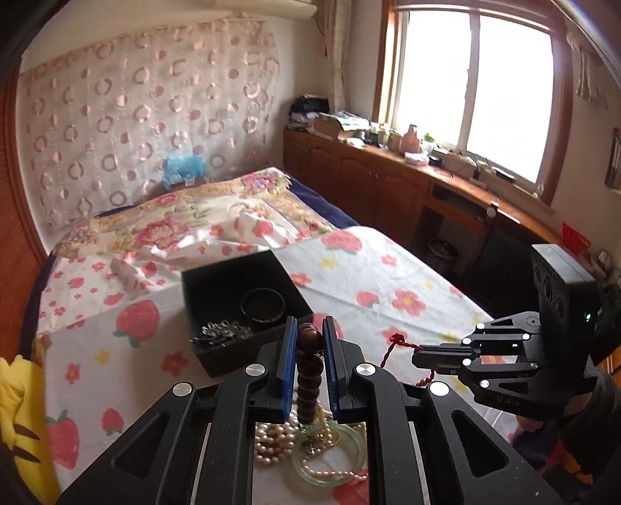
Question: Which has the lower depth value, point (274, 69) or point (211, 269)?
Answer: point (211, 269)

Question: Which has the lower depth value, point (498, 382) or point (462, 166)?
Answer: point (498, 382)

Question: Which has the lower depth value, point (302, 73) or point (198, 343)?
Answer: point (198, 343)

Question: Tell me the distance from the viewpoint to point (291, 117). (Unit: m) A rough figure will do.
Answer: 2.0 meters

